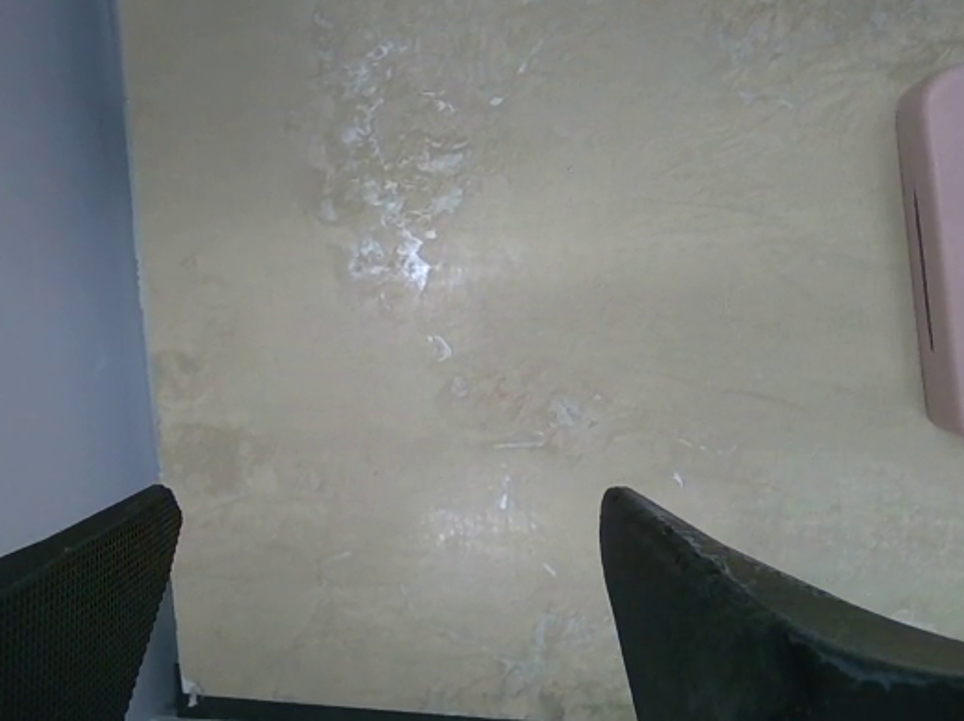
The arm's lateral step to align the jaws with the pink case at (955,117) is 23 cm to the right.
